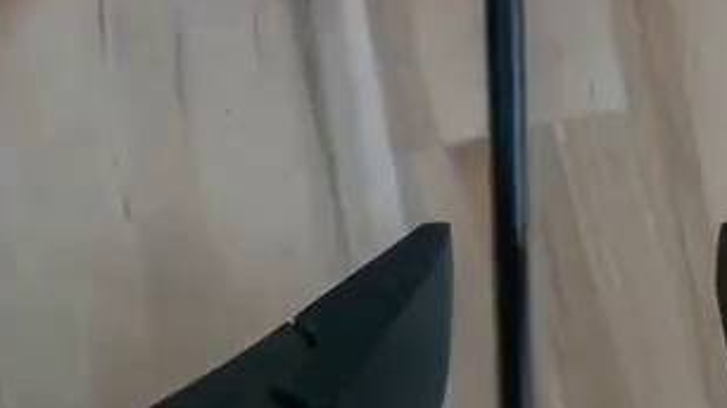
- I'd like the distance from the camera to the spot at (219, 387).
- 6.6 centimeters
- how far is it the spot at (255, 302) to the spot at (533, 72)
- 6.2 centimeters
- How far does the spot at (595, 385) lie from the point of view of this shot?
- 13.0 centimeters
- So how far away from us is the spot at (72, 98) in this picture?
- 14.5 centimeters
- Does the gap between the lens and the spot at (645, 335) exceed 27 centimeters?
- Nope
